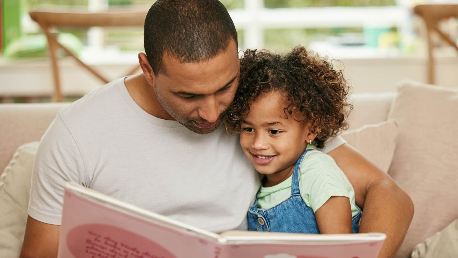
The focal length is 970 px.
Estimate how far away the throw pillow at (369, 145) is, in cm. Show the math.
Edge pixels: (342, 136), (397, 136)
Actual span: about 11.2 cm
Apparent span = 397 - 342 = 55 px
Depth = focal length * actual span / apparent span = 970 * 11.2 / 55 = 197.5 cm
